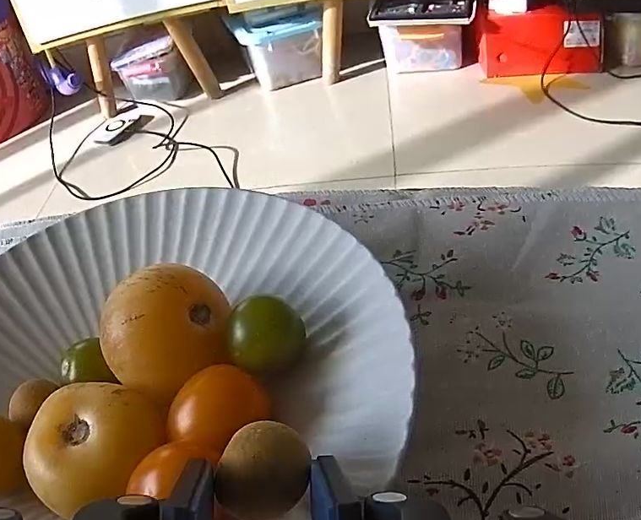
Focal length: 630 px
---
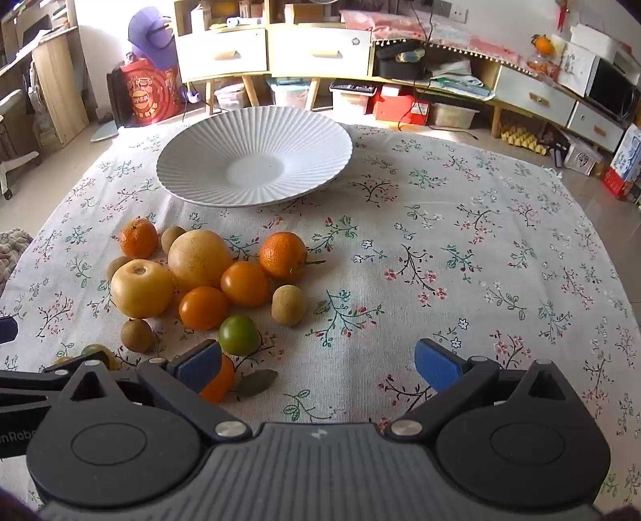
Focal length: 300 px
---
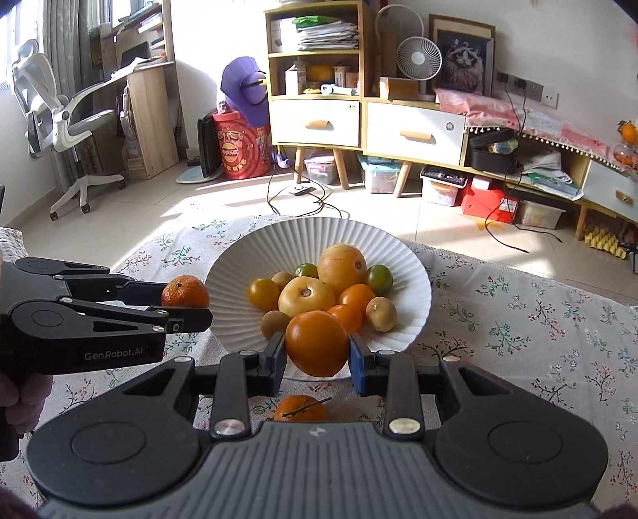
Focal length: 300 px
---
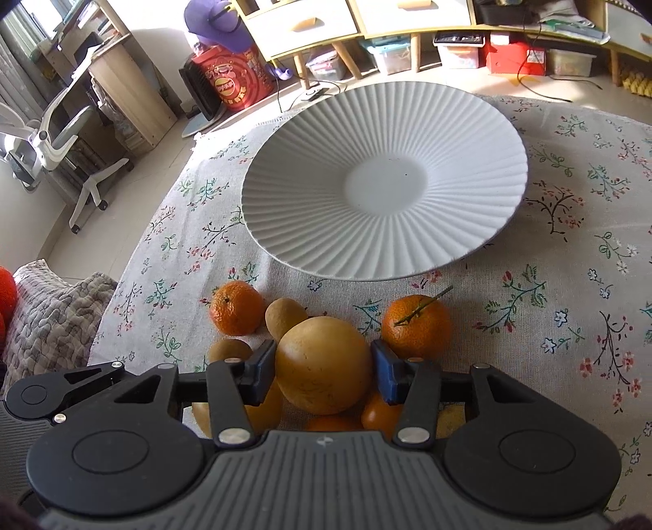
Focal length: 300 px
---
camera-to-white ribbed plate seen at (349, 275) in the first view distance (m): 0.222
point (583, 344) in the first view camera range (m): 0.226
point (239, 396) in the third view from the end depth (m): 0.171
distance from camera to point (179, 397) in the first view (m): 0.189
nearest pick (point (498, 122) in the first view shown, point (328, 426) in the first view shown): point (328, 426) in the first view shown
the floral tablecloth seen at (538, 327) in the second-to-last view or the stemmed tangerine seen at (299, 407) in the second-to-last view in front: stemmed tangerine
